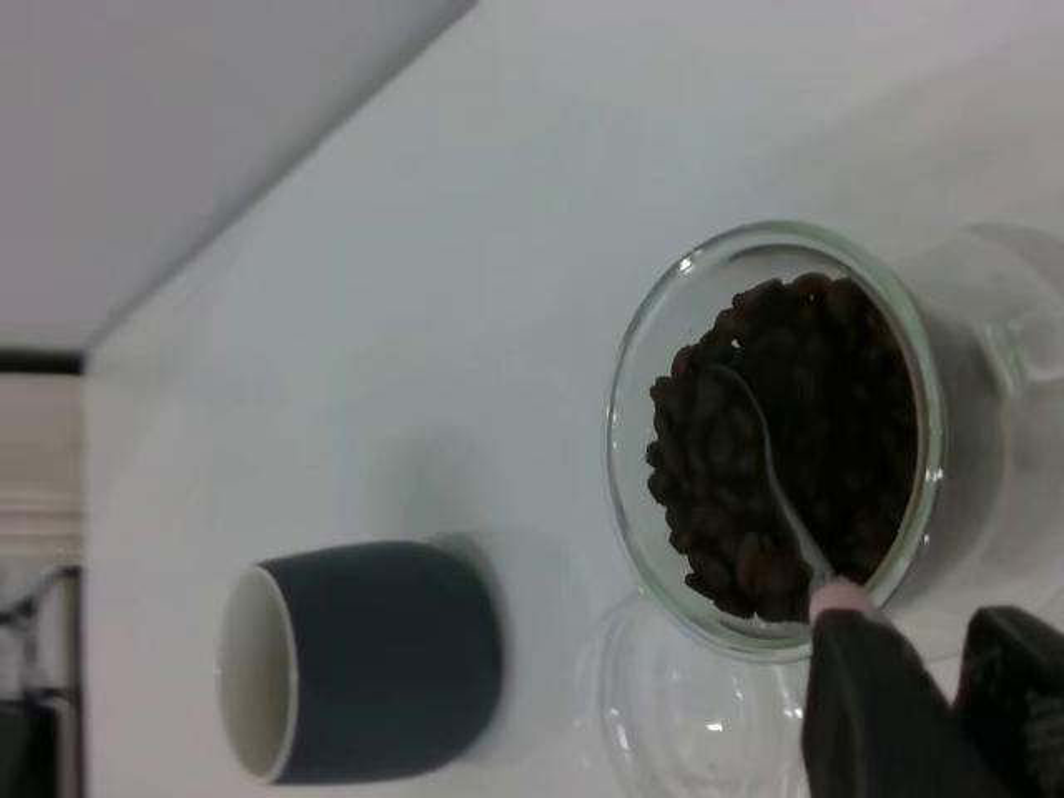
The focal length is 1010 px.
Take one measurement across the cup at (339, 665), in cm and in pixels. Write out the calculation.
Actual size ≈ 11.3 cm
Edge pixels: (219, 679), (501, 647)
Size in pixels = sqrt((501 - 219)^2 + (679 - 647)^2) = 284 px
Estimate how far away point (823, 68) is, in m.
0.29
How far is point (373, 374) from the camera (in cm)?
49.8
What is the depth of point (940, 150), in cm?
26.3
